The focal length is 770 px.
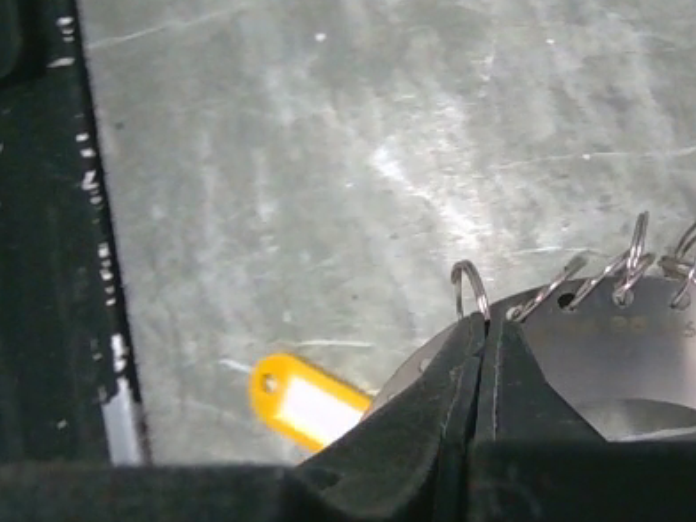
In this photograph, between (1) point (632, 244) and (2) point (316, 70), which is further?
(2) point (316, 70)

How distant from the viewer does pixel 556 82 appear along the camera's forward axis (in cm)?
19.2

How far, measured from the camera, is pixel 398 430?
0.092 m

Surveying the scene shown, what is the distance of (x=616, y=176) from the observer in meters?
0.184

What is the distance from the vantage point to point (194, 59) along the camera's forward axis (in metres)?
0.245

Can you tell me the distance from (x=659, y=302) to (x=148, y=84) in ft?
0.549

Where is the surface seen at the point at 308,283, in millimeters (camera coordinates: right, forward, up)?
(-10, 227, -6)

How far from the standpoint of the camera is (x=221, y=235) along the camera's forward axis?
0.789 feet

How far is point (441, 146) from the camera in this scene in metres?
0.207

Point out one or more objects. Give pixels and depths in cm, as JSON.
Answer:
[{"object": "yellow key", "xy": [309, 402], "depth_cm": 22.6}]

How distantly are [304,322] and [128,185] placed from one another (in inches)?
2.89

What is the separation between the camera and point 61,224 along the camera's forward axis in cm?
26.7

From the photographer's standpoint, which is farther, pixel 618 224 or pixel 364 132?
pixel 364 132

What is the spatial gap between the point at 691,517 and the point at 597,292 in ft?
0.516

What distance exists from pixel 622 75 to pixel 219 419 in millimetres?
151

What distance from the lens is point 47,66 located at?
0.269 metres

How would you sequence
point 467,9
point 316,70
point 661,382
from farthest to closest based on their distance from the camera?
point 316,70 > point 467,9 > point 661,382

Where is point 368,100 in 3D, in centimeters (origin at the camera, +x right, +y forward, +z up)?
(0.6, 21.7, 4.5)
